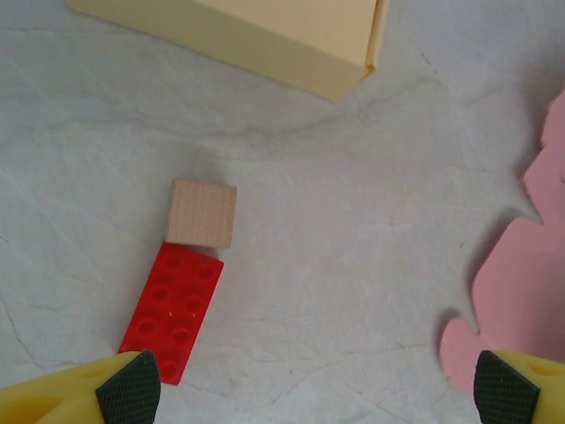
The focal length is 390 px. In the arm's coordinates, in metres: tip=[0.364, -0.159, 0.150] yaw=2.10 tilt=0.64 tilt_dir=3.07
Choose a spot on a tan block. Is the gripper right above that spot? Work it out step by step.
Tan block: pixel (202, 205)
Where the gripper would land: (221, 302)
Error right in the image ≈ -0.014 m
Error up in the image ≈ 0.049 m
Image right, in the arm's axes = (cos(yaw), sin(yaw)) = (cos(2.10), sin(2.10)) = (-0.505, 0.863)
Image up, in the arm's axes = (-sin(yaw), cos(yaw)) = (-0.863, -0.505)
Move = error right · image right + error up · image up = -0.014 · (-0.505, 0.863) + 0.049 · (-0.863, -0.505) = (-0.035, -0.037) m
Target = tip + move = (0.364, -0.159) + (-0.035, -0.037) = (0.329, -0.196) m
Distance to move = √((-0.035)² + (-0.037)²) = 0.051 m
Lined up (within 0.02 m)? 0.051 ≥ 0.02, so no
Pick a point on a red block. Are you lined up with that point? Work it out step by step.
Red block: pixel (182, 282)
Where the gripper would land: (221, 302)
Error right in the image ≈ -0.022 m
Error up in the image ≈ 0.013 m
Image right, in the arm's axes = (cos(yaw), sin(yaw)) = (cos(2.10), sin(2.10)) = (-0.505, 0.863)
Image up, in the arm's axes = (-sin(yaw), cos(yaw)) = (-0.863, -0.505)
Move = error right · image right + error up · image up = -0.022 · (-0.505, 0.863) + 0.013 · (-0.863, -0.505) = (0.000, -0.026) m
Target = tip + move = (0.364, -0.159) + (0.000, -0.026) = (0.364, -0.185) m
Distance to move = √(0.000² + (-0.026)²) = 0.026 m
Lined up (within 0.02 m)? 0.026 ≥ 0.02, so no
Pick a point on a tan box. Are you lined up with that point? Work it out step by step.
Tan box: pixel (308, 36)
Where the gripper would land: (221, 302)
Error right in the image ≈ 0.033 m
Error up in the image ≈ 0.131 m
Image right, in the arm's axes = (cos(yaw), sin(yaw)) = (cos(2.10), sin(2.10)) = (-0.505, 0.863)
Image up, in the arm's axes = (-sin(yaw), cos(yaw)) = (-0.863, -0.505)
Move = error right · image right + error up · image up = 0.033 · (-0.505, 0.863) + 0.131 · (-0.863, -0.505) = (-0.130, -0.038) m
Target = tip + move = (0.364, -0.159) + (-0.130, -0.038) = (0.234, -0.197) m
Distance to move = √((-0.130)² + (-0.038)²) = 0.135 m
Lined up (within 0.02 m)? 0.135 ≥ 0.02, so no
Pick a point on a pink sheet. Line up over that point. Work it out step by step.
Pink sheet: pixel (555, 283)
Where the gripper would land: (221, 302)
Error right in the image ≈ 0.257 m
Error up in the image ≈ 0.000 m
Image right, in the arm's axes = (cos(yaw), sin(yaw)) = (cos(2.10), sin(2.10)) = (-0.505, 0.863)
Image up, in the arm's axes = (-sin(yaw), cos(yaw)) = (-0.863, -0.505)
Move = error right · image right + error up · image up = 0.257 · (-0.505, 0.863) + 0.000 · (-0.863, -0.505) = (-0.130, 0.222) m
Target = tip + move = (0.364, -0.159) + (-0.130, 0.222) = (0.234, 0.063) m
Distance to move = √((-0.130)² + 0.222²) = 0.257 m
Already lined up (within 0.02 m)? 0.257 ≥ 0.02, so no
